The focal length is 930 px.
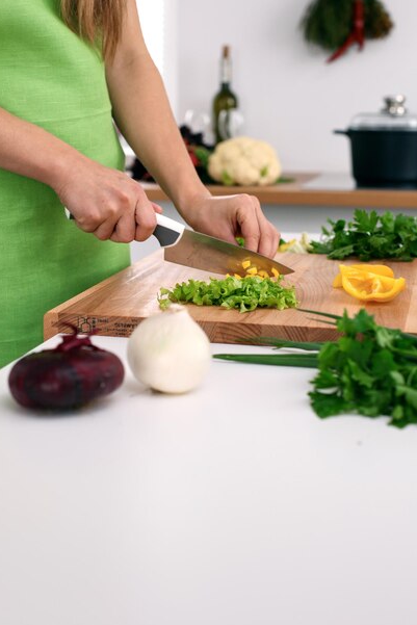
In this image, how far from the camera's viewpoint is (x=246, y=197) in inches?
56.2

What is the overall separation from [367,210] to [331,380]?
2.09 m

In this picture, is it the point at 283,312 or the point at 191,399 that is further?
the point at 283,312

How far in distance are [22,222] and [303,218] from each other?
1634mm

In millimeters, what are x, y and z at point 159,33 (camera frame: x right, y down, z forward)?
(-195, -1111, 3705)

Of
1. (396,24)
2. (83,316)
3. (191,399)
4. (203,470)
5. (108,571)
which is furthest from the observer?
(396,24)

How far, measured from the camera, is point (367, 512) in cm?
67

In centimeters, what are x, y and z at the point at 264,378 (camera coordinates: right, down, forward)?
(6, 7, 97)

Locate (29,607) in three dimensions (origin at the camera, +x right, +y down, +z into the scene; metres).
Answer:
(-0.11, 0.18, 0.56)

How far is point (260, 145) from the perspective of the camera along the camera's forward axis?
3.09 metres

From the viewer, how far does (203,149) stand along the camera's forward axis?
3.20 metres

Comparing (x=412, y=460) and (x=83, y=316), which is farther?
(x=83, y=316)

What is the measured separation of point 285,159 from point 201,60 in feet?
1.68

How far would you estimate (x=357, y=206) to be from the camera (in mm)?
2837

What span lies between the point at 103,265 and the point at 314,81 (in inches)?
88.4

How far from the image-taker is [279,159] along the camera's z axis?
3636mm

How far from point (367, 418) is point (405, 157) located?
7.25 feet

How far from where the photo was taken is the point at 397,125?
2893mm

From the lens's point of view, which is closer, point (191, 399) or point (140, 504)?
point (140, 504)

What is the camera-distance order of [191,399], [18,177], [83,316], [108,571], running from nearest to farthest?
[108,571] < [191,399] < [83,316] < [18,177]

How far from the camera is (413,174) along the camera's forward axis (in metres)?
2.92

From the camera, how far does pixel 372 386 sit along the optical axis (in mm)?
826

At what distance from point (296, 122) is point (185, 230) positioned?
2.44 meters
